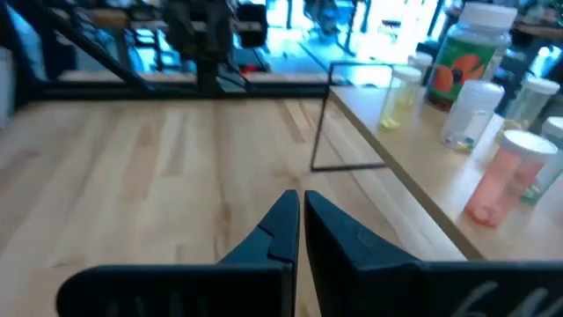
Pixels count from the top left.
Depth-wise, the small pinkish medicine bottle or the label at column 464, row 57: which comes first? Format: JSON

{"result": "small pinkish medicine bottle"}

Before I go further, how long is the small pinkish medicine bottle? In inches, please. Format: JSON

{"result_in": 2.5}

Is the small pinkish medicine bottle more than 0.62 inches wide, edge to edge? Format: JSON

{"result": true}

